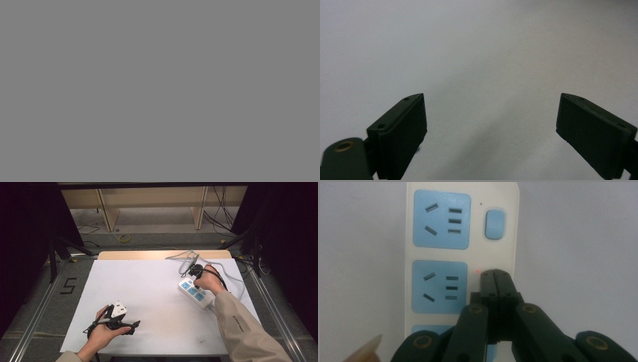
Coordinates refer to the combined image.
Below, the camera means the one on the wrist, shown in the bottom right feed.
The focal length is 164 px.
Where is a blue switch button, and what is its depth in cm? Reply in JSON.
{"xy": [495, 223], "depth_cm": 10.2}
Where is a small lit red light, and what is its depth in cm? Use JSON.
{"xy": [477, 271], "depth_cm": 10.5}
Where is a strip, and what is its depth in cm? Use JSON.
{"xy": [444, 257], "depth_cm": 10.2}
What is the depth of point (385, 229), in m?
0.125
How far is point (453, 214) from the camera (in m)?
0.100
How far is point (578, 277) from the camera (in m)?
0.146
